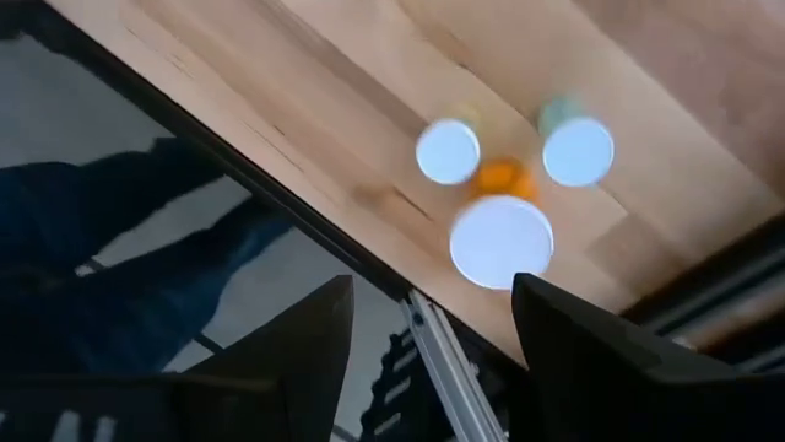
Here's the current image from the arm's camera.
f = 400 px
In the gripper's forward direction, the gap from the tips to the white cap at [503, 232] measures 6cm.
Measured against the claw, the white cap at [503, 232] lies right.
